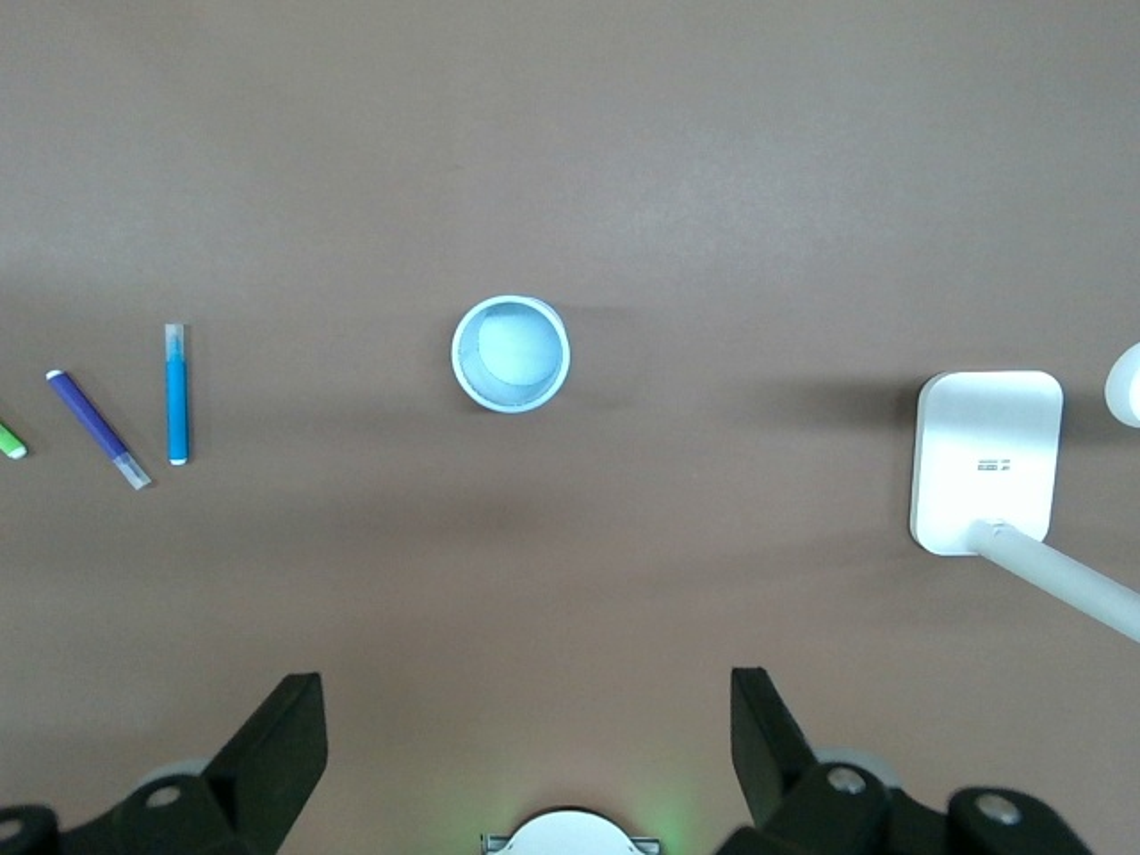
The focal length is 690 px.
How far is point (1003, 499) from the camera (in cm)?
61.4
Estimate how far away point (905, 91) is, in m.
0.570
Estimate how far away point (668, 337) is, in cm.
61.7
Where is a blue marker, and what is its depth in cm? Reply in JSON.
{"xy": [65, 387], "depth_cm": 63.5}
